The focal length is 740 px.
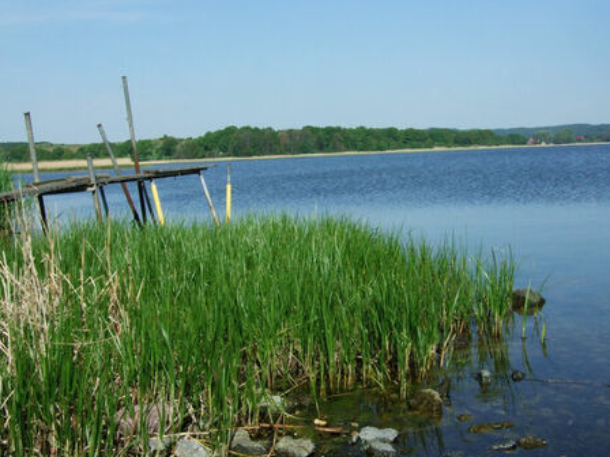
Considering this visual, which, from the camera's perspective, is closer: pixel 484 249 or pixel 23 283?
pixel 23 283

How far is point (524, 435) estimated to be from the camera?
5.37 metres

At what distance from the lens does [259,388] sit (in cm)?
599

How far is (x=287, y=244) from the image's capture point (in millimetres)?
8799

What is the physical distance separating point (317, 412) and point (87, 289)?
2.23 metres

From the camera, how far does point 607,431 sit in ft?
17.7

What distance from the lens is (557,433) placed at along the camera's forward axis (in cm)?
541

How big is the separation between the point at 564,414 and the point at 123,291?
3.81 metres

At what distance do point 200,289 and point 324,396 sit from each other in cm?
140

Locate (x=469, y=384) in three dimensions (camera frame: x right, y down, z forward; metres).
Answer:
(1.47, 1.40, 6.62)

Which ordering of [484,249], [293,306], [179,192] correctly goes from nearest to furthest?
[293,306], [484,249], [179,192]

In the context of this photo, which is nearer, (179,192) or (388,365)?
(388,365)

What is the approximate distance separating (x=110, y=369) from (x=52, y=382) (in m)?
0.35

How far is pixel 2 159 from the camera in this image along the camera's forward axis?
16.4 m

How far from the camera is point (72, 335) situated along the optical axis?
16.2 ft

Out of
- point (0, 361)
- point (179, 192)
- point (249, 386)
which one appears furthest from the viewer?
point (179, 192)

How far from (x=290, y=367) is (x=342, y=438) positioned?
4.27 feet

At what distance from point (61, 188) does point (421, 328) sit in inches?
305

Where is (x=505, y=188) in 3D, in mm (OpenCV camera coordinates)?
(8777, -1751, 32014)

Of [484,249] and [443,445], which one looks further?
[484,249]

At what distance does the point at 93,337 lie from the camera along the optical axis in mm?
4997

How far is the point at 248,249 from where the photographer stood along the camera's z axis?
345 inches

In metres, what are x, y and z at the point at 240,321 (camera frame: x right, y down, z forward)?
(-0.53, 0.77, 6.11)
